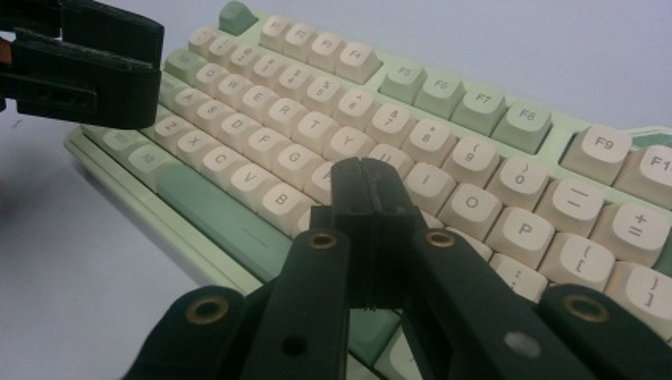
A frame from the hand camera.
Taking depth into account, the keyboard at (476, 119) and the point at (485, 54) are 10.7 cm apart.
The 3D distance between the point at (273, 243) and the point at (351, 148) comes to 5.1 cm.
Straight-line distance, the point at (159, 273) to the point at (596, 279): 16.6 cm.
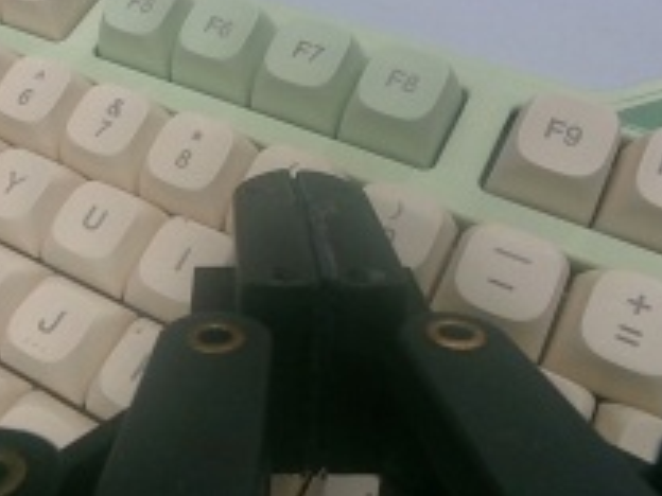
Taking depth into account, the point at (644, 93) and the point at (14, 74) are 12.0 cm apart.
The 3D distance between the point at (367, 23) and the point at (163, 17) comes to 7.2 cm.
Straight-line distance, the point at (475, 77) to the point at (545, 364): 5.7 cm.
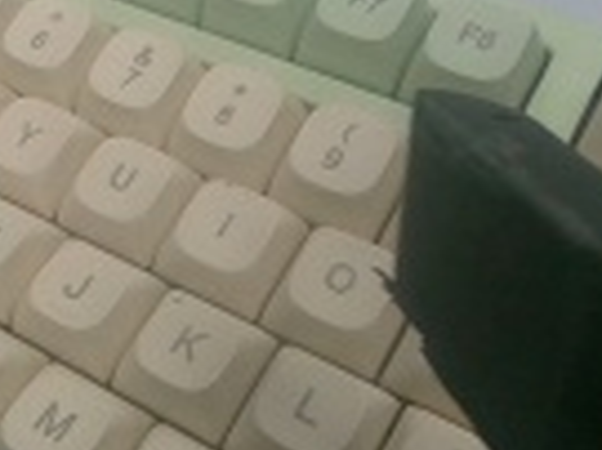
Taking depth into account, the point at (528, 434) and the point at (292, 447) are 4.9 cm apart.
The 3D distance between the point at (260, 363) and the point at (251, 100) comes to 4.3 cm.
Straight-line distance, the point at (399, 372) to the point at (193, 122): 4.9 cm.
